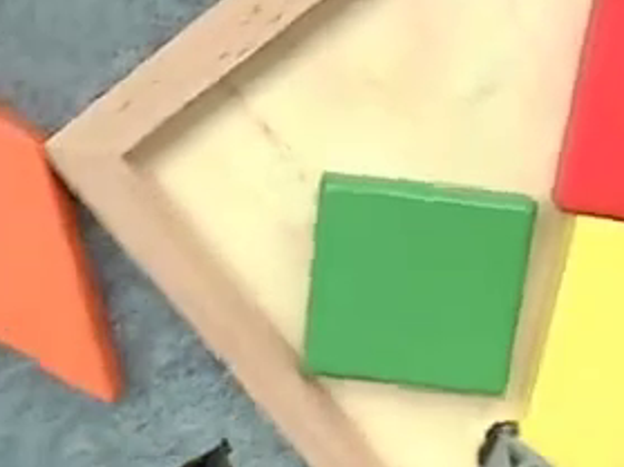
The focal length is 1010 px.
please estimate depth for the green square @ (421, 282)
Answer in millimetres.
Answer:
roughly 168 millimetres
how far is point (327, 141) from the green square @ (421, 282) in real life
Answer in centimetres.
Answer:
roughly 2.8 centimetres
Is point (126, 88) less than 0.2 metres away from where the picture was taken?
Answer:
yes
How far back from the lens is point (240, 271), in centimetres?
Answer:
roughly 17.8 centimetres
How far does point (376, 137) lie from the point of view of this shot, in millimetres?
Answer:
roughly 171 millimetres
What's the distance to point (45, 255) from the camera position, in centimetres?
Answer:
roughly 17.1 centimetres
